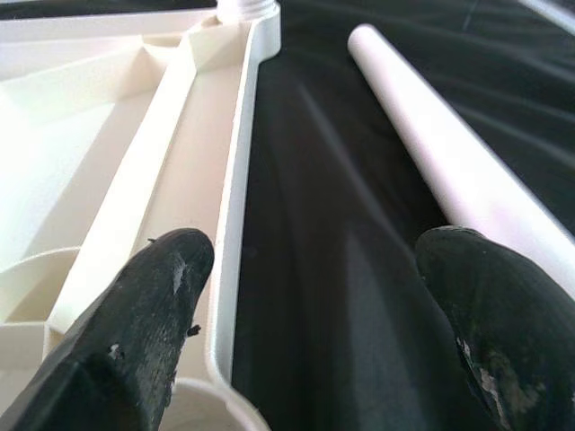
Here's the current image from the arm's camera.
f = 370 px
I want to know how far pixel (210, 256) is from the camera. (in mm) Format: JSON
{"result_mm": 100}
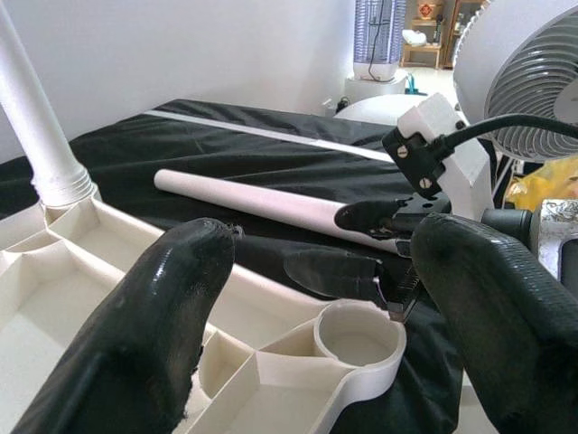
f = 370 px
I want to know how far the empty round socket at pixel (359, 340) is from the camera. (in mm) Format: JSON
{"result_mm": 227}
